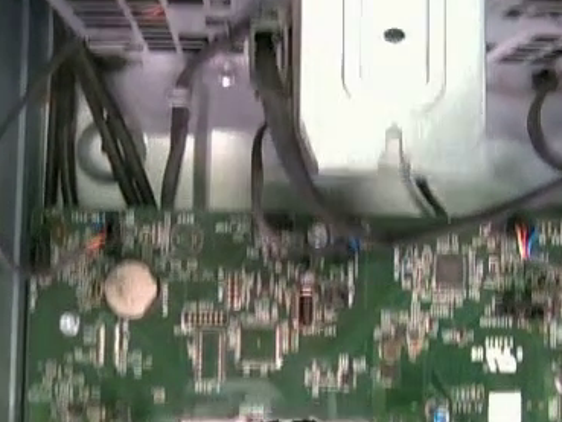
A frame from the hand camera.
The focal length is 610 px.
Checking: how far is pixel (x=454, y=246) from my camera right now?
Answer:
Roughly 242 millimeters from the viewpoint.
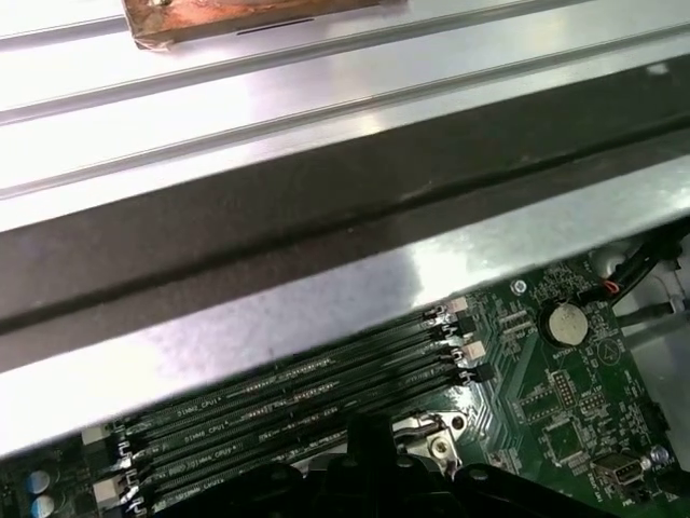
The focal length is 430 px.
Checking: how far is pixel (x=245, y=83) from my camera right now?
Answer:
Roughly 230 millimeters from the viewpoint.
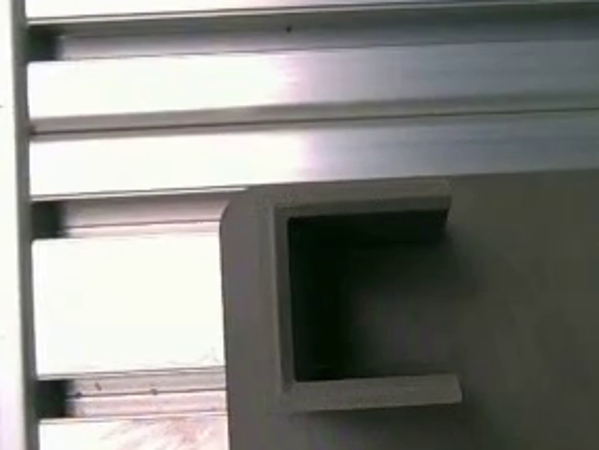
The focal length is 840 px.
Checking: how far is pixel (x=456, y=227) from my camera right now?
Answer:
Roughly 180 millimeters from the viewpoint.
